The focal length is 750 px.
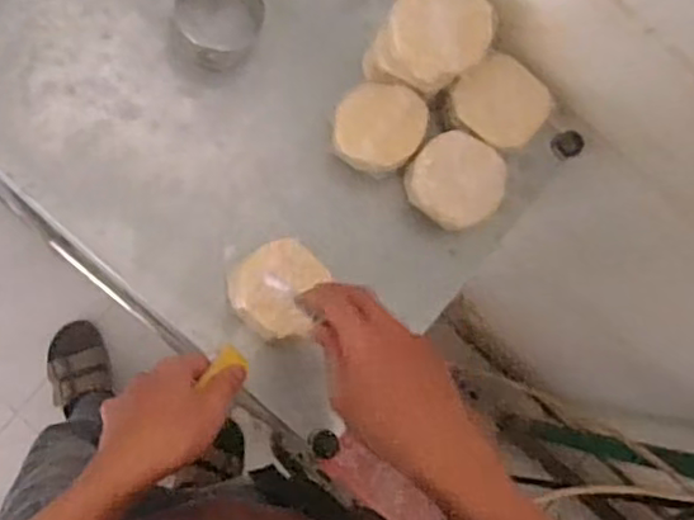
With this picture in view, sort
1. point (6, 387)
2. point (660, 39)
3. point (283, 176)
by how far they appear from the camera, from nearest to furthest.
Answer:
point (660, 39) < point (283, 176) < point (6, 387)

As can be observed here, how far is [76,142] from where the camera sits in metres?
0.648

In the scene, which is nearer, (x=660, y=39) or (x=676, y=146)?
(x=660, y=39)

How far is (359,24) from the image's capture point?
74.3cm

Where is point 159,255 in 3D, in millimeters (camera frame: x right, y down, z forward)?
(-169, -4, 655)

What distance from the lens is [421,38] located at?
0.660 meters

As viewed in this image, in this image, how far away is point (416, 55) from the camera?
2.174 feet

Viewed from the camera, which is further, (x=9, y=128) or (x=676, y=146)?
(x=676, y=146)

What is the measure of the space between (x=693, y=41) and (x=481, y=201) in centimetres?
19.1

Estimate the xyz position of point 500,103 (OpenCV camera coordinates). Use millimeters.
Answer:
(130, -139, 713)

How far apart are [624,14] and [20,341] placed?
1087 mm

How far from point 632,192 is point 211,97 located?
41.6cm

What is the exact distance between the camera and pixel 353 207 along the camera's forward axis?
0.717 metres

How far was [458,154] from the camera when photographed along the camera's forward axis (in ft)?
2.253

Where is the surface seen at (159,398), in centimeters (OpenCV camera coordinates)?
(-12.9, 9.5, 50.1)

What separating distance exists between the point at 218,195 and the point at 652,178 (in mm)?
400

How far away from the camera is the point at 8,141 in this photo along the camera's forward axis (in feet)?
2.051

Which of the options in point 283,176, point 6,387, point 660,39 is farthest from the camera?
point 6,387

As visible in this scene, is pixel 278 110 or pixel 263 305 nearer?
pixel 263 305

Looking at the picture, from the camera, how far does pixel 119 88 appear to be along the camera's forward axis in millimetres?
662

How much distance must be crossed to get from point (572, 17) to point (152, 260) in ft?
1.310

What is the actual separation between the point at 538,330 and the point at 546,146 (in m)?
0.572

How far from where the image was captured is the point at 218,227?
672 mm
